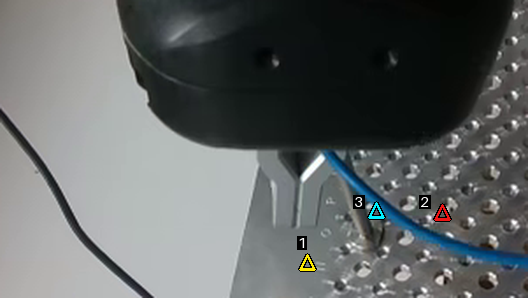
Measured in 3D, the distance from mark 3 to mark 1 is 4.7 cm.
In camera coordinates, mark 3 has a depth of 29.2 cm.
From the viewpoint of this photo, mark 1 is 29.0 cm away.
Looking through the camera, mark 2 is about 28.2 cm away.
